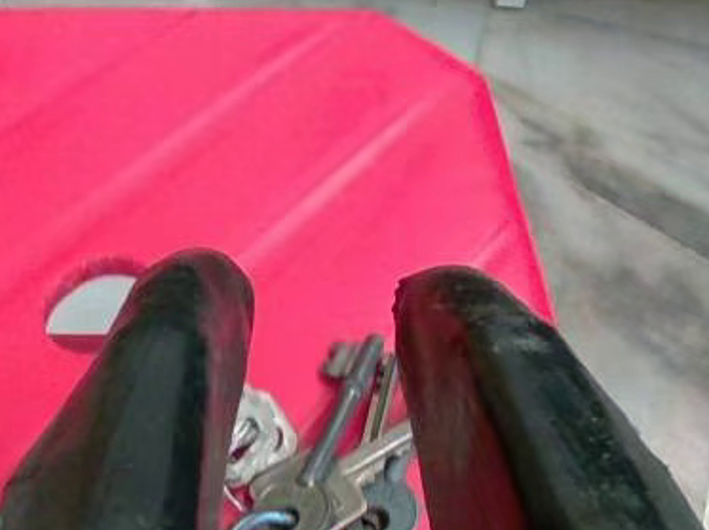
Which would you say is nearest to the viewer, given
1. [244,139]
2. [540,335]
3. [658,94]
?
[540,335]

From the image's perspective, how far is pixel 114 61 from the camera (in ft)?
0.847

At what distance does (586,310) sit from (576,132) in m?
0.239

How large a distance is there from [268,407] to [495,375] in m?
0.131

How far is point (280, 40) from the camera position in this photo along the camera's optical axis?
27.4 cm

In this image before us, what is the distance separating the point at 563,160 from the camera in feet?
2.884

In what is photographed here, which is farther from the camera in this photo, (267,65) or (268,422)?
(267,65)

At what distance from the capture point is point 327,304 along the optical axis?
0.218 m

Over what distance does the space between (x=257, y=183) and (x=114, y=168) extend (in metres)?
0.045

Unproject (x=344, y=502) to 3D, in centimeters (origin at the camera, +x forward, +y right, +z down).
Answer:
(17.5, -0.2, 5.5)

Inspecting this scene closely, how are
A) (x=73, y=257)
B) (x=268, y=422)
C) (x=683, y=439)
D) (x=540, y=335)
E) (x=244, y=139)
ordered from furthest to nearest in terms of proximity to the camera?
(x=683, y=439), (x=244, y=139), (x=73, y=257), (x=268, y=422), (x=540, y=335)

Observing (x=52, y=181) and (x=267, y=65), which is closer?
(x=52, y=181)

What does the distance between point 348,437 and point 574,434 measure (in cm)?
13.6

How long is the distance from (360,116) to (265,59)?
0.135 feet

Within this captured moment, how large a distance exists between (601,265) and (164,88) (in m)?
0.637

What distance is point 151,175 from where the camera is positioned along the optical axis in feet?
0.773

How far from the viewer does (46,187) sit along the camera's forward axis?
22.8 cm

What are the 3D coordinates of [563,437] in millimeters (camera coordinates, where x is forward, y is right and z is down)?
(62, 17, 14)

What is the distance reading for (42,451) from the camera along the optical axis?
62 millimetres

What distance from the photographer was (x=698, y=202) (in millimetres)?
868

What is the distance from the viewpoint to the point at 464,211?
0.238 m

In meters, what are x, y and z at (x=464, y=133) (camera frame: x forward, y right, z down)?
(0.258, 0.035, -0.043)
